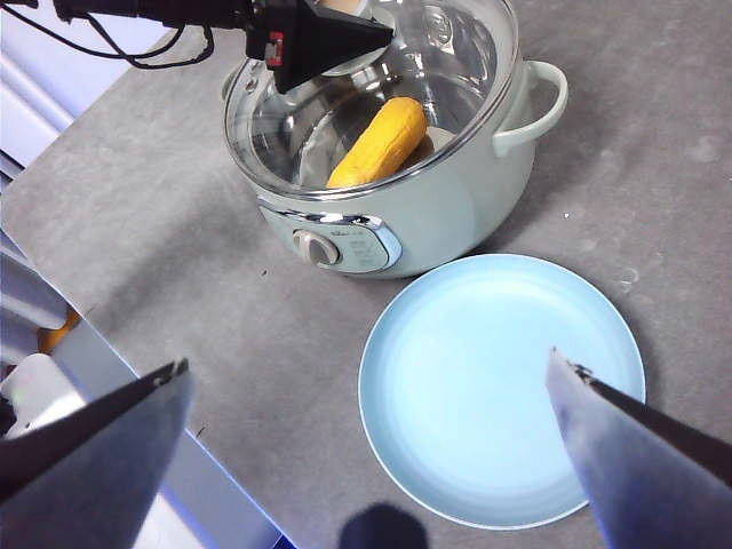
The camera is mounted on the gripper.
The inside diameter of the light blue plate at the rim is 0.188 m.
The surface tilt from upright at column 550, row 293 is 62°.
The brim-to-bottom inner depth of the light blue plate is 0.017 m.
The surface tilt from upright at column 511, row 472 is 90°.
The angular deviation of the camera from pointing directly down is 35°.
